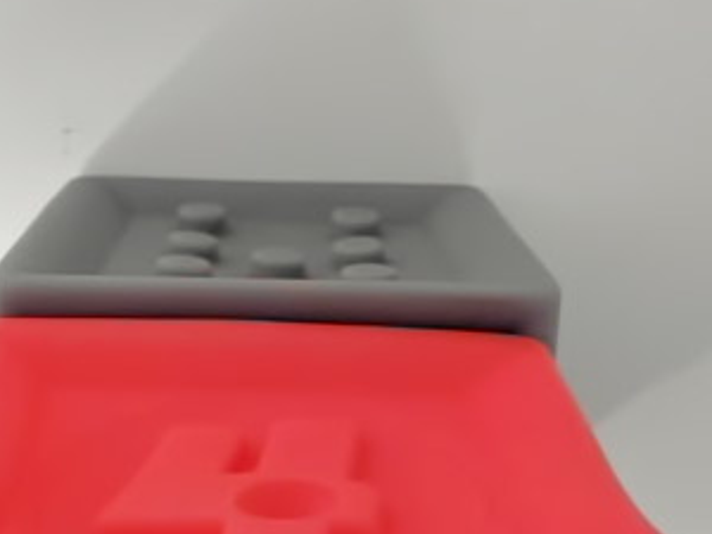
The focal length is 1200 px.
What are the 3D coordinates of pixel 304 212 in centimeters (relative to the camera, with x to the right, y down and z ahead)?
(-0.7, -0.7, 15.7)

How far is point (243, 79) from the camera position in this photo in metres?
0.160

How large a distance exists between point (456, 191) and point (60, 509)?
0.093 meters

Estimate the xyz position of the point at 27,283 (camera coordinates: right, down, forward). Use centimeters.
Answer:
(-3.1, 0.2, 11.3)

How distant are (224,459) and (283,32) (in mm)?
84

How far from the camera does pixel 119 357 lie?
0.340 feet

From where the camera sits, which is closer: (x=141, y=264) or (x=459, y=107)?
(x=141, y=264)

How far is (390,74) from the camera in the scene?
0.161m

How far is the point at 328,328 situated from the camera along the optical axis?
0.112 metres

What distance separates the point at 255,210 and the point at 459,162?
29mm

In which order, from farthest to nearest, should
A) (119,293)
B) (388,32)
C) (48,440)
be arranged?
(388,32), (119,293), (48,440)

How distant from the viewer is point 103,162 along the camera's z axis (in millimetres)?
162

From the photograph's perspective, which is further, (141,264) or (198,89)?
(198,89)

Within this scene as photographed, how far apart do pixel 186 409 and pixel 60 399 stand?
11 mm

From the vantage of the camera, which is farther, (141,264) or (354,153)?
(354,153)

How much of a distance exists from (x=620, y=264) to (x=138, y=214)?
0.067 meters

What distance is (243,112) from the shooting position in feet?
0.529

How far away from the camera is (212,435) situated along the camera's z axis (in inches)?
3.66

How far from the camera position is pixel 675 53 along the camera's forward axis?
163 millimetres

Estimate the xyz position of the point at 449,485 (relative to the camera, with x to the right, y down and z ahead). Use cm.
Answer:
(0.7, 1.7, 9.1)

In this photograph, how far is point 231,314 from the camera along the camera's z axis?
114mm

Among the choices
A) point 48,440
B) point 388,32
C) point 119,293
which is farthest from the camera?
point 388,32
